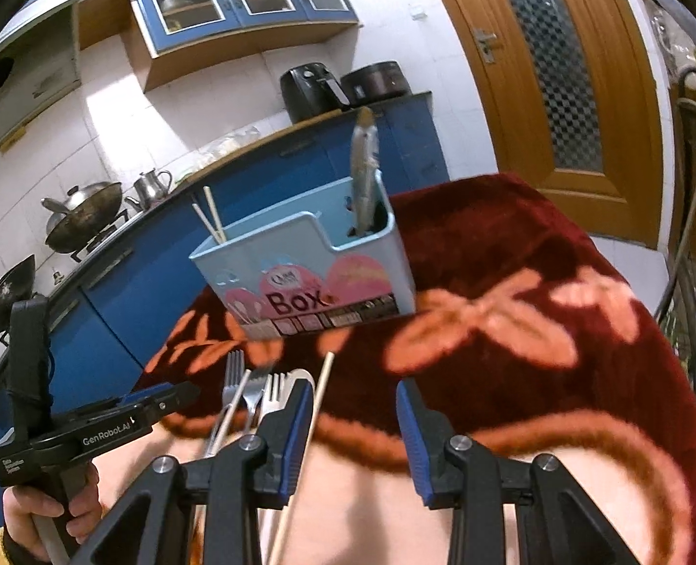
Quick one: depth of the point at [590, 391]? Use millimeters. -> Roughly 123 mm.
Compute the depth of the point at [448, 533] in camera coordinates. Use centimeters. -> Roughly 9.9 cm.
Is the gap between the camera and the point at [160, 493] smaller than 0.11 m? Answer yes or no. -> Yes.
